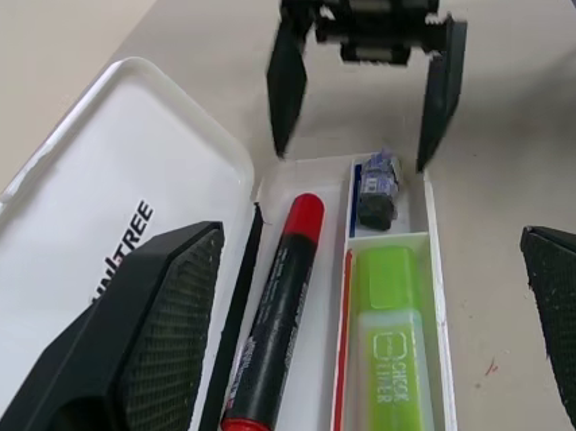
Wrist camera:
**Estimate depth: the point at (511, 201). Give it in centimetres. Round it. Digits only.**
27

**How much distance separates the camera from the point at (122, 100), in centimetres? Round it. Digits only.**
24

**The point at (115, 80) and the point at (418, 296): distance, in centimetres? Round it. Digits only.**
16

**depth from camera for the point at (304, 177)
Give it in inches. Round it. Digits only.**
12

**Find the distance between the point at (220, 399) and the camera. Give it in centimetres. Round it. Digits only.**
22

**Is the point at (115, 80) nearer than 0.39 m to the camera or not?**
yes

